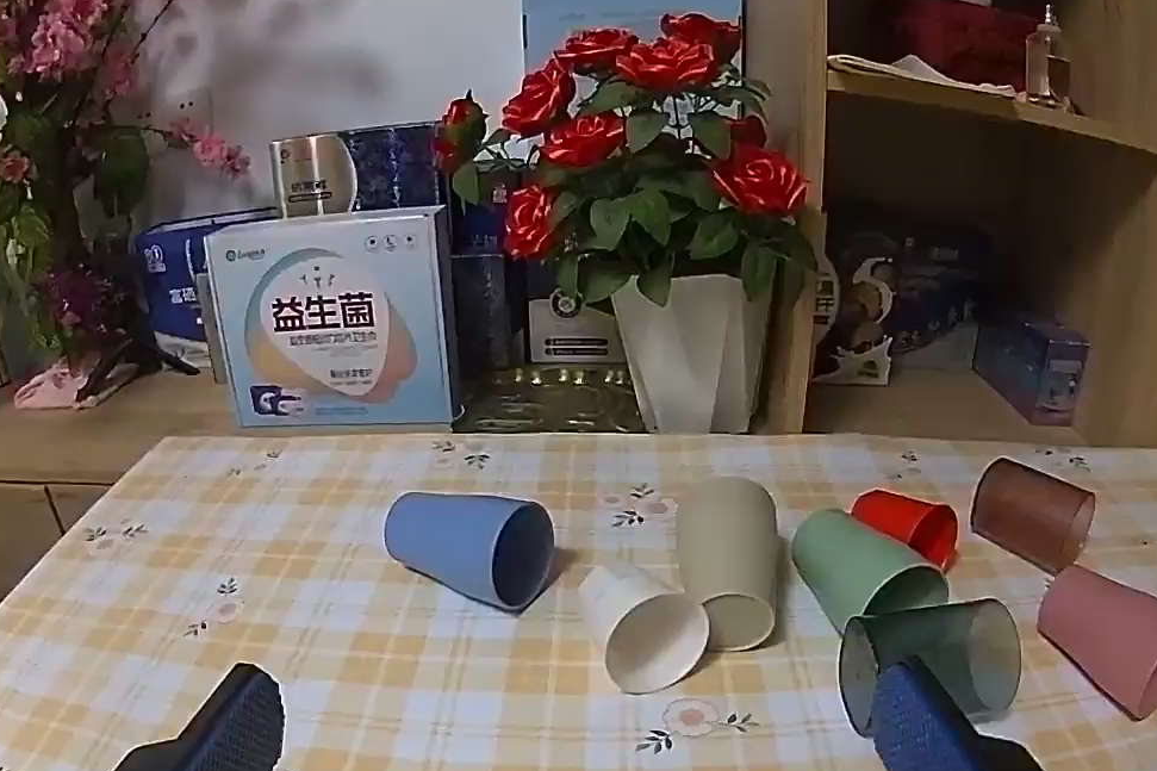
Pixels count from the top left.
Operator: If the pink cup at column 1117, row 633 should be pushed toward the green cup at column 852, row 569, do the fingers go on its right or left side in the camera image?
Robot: right
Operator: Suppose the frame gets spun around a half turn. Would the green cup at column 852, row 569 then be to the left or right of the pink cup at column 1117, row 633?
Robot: right
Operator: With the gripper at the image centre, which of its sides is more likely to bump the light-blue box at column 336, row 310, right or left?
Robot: left
